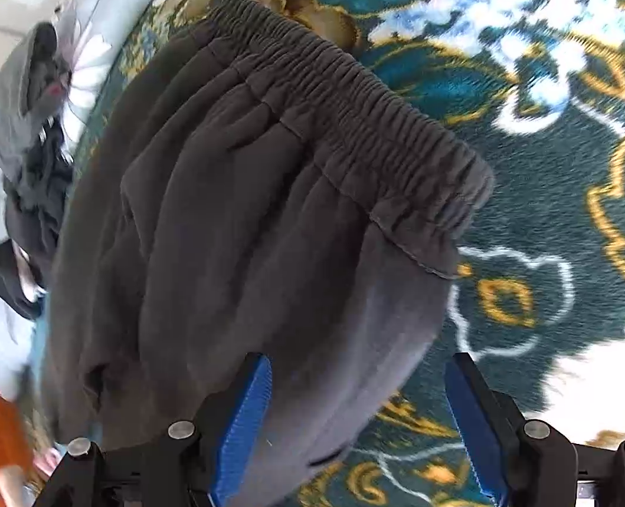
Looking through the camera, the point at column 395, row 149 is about 12.6 centimeters away.
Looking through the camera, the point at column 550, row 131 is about 10.7 centimeters away.
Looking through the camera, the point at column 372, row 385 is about 13.5 centimeters away.
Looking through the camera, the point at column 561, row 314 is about 10.3 centimeters away.
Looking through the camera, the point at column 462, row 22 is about 12.9 centimeters away.
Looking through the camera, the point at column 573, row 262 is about 10.1 centimeters away.
